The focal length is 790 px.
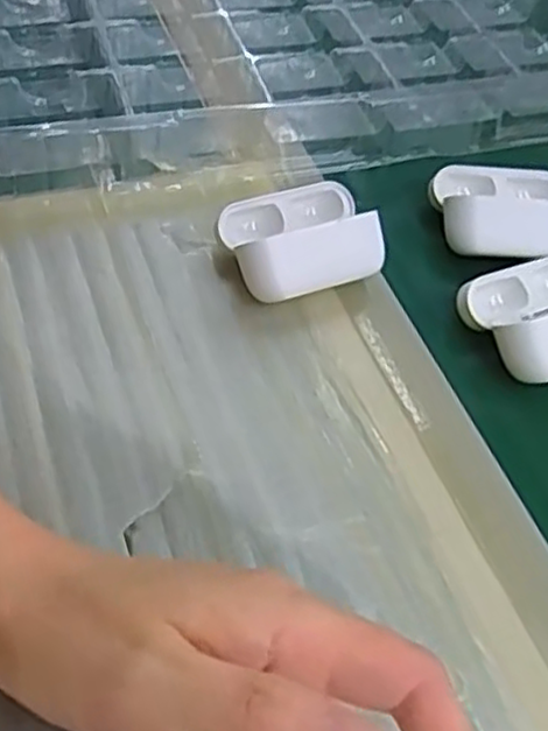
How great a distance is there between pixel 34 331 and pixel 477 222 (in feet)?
0.673

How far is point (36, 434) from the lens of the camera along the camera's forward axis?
28.3 centimetres

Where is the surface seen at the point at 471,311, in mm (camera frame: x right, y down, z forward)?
(84, -25, 355)

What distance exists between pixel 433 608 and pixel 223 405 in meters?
0.096

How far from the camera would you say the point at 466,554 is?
0.296 meters

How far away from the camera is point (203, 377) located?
31.3 centimetres

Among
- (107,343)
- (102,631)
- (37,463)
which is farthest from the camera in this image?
(107,343)

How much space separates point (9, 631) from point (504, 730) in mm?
150

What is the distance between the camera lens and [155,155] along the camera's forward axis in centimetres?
38.1

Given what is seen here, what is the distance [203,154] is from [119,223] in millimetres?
67

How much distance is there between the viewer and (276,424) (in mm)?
306

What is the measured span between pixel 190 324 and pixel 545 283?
0.160 m

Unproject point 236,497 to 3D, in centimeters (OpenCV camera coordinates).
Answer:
(-1.4, 4.4, 28.3)

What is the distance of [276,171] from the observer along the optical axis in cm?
38.5

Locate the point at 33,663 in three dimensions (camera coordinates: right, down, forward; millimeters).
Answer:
(-57, 69, 194)

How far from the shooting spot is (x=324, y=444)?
1.004 ft

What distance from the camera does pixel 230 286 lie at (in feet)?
1.140

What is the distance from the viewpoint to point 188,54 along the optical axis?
0.443 meters

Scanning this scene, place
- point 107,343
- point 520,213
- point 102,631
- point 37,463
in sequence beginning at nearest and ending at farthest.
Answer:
point 102,631, point 37,463, point 107,343, point 520,213

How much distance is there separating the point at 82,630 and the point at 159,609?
0.062ft

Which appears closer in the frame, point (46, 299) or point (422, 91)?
point (46, 299)

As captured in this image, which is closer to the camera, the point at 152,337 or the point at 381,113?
the point at 152,337

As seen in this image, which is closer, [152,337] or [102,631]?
[102,631]
